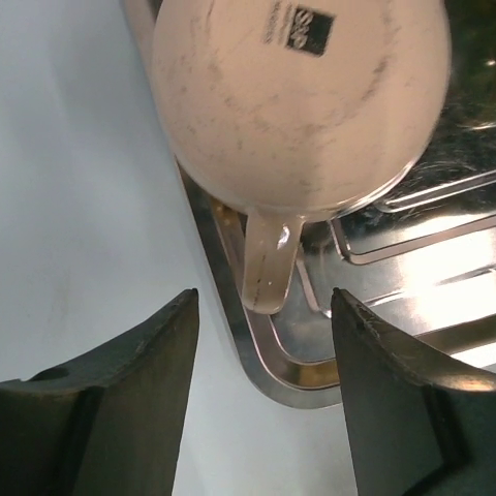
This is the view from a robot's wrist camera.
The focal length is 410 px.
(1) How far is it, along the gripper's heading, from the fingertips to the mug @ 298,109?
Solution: 0.7in
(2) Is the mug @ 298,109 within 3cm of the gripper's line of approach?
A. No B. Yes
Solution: A.
